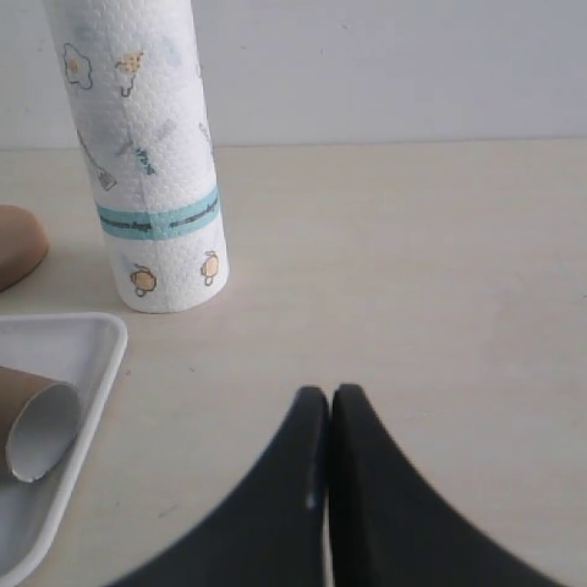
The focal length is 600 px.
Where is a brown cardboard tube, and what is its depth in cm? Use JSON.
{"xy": [11, 421], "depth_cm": 30.4}
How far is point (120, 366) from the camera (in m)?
0.39
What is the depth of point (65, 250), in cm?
50.1
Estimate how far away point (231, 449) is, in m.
0.33
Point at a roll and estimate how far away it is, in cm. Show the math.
Position in the image: (129, 51)
Edges: (85, 160), (210, 140)
Size in the image = √((210 - 85)² + (160 - 140)²) = 127 px
Actual size ≈ 7.7 cm
Depth = focal length · actual size / size in the image = 600 · 7.7 / 127 = 36.4 cm
